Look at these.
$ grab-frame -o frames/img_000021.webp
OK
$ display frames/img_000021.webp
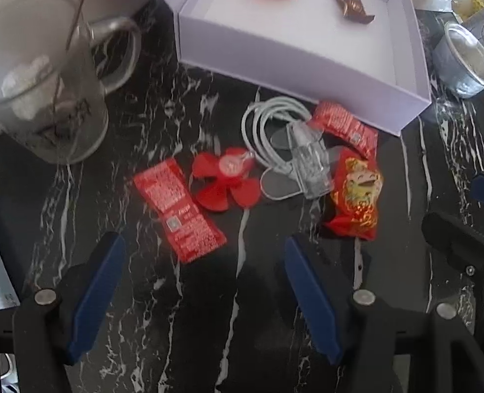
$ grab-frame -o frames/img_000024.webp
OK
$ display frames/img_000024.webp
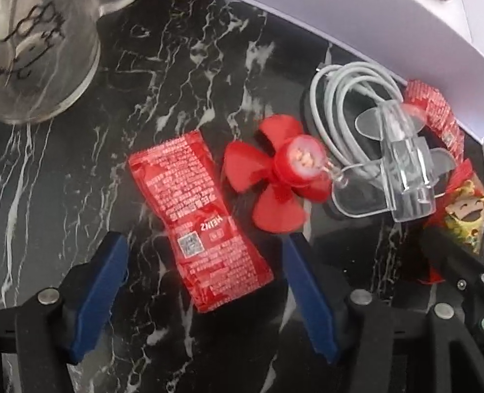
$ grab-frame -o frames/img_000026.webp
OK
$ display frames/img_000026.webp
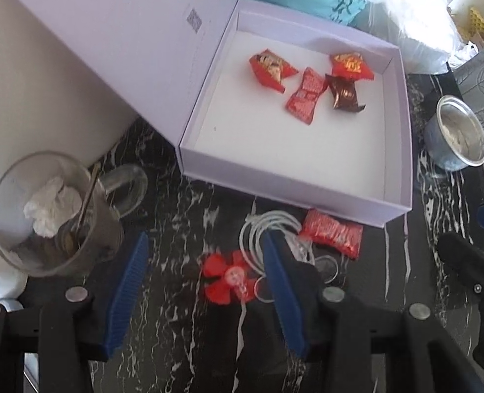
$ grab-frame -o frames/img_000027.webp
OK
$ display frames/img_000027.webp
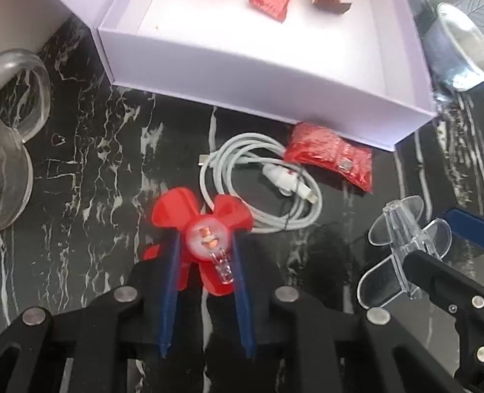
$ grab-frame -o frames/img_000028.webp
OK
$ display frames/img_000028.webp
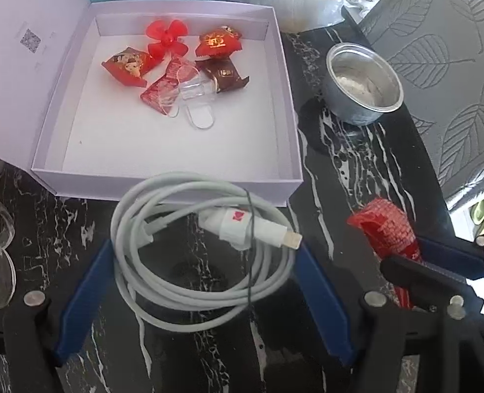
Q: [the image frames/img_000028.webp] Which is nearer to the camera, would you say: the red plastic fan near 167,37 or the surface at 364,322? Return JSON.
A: {"estimate": "surface at 364,322"}
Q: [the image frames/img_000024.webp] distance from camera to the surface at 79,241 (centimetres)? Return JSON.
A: {"estimate_cm": 11.6}
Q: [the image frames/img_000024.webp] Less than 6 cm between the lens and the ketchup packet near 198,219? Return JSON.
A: {"estimate": false}
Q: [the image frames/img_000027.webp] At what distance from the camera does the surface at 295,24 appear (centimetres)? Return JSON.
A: {"estimate_cm": 22.9}
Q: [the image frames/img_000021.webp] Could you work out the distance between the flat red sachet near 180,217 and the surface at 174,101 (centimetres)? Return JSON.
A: {"estimate_cm": 10.0}
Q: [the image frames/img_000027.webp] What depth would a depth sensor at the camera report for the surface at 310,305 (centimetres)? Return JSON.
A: {"estimate_cm": 7.8}
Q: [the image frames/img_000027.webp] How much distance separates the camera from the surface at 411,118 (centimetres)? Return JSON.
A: {"estimate_cm": 17.7}
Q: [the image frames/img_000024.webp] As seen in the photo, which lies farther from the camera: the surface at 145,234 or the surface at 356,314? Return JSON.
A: {"estimate": "surface at 145,234"}
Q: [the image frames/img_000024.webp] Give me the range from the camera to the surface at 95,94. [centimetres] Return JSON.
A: {"estimate_cm": 12.8}
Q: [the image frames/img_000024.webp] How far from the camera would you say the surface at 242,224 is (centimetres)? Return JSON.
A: {"estimate_cm": 13.0}
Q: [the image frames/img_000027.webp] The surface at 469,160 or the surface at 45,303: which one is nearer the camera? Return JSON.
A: {"estimate": "surface at 45,303"}
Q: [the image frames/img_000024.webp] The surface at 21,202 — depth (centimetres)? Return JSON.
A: {"estimate_cm": 11.2}
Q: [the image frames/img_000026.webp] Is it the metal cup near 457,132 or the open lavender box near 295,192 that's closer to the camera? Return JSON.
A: {"estimate": "open lavender box"}
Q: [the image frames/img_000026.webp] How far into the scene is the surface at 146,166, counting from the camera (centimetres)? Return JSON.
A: {"estimate_cm": 29.4}
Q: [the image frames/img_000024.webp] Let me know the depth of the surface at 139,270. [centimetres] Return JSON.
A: {"estimate_cm": 11.9}
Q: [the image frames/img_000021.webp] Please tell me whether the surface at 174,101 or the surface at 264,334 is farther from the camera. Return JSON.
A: {"estimate": "surface at 174,101"}
